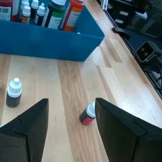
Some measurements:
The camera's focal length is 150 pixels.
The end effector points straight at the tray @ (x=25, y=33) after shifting 7 cm left and 4 cm up.
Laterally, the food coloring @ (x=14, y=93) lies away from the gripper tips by 7 cm left.
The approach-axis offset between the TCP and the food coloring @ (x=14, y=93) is 8 cm.
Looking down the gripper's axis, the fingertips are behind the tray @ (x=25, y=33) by 16 cm.
